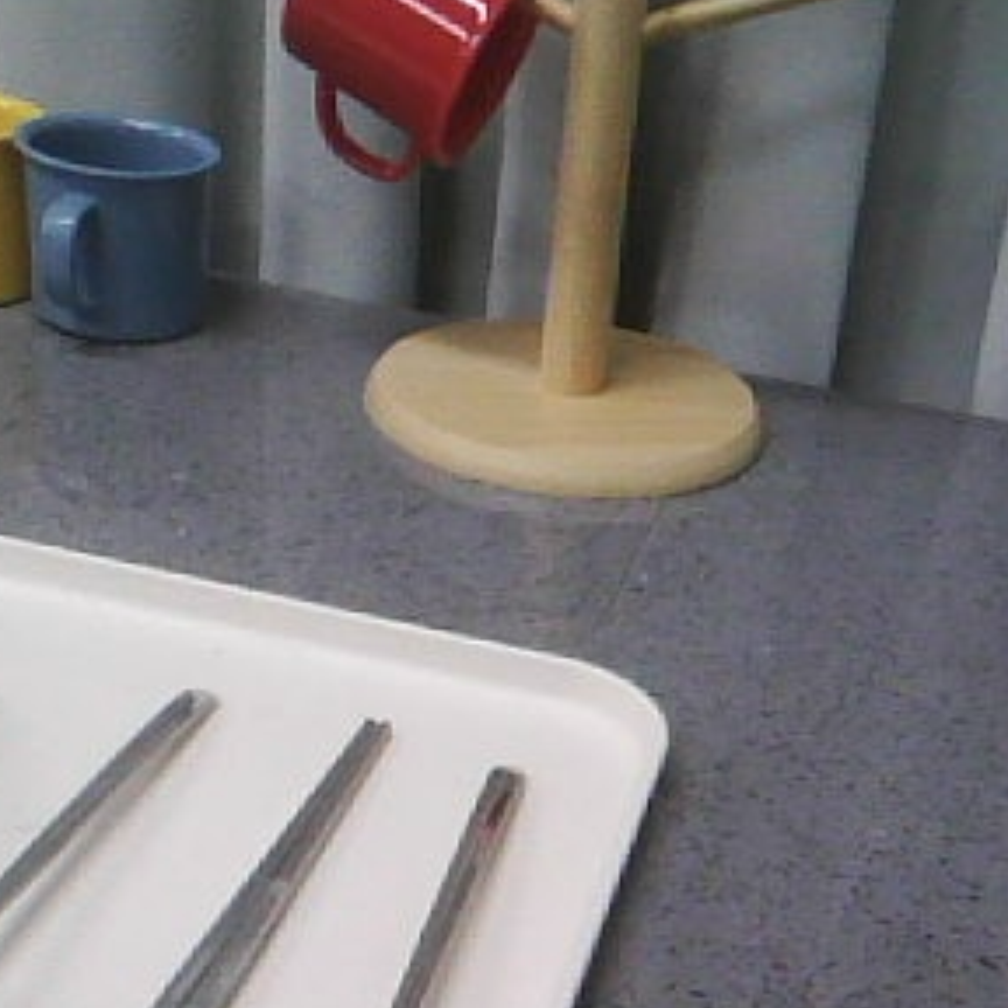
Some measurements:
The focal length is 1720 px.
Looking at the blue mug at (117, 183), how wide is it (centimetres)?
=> about 6.9 cm
